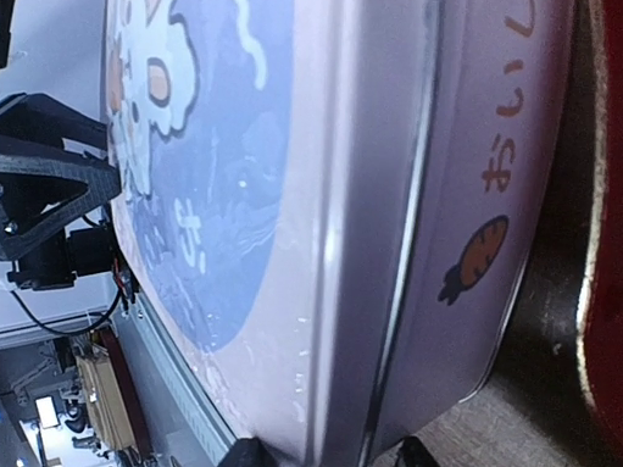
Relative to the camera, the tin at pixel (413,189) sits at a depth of 5.8 cm.
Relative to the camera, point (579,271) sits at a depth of 7.9 cm.
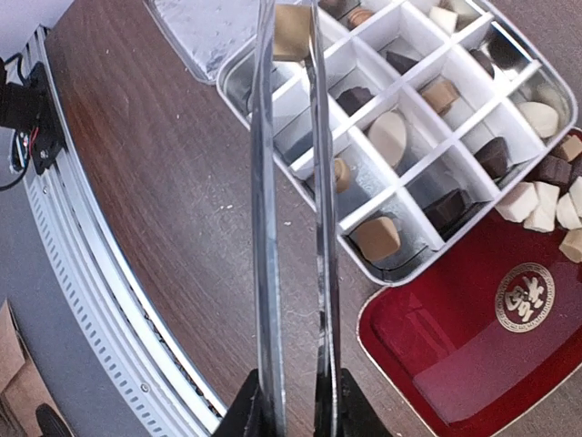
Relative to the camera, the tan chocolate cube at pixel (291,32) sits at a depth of 9.9 cm.
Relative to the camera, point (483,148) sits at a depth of 18.9 cm.
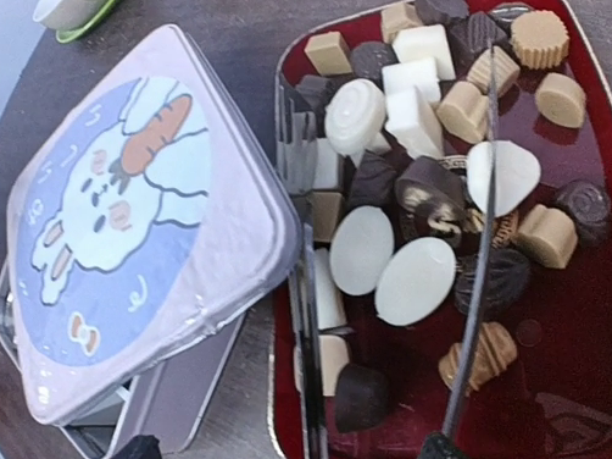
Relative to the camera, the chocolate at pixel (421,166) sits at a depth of 16.3 cm.
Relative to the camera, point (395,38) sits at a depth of 20.3 cm.
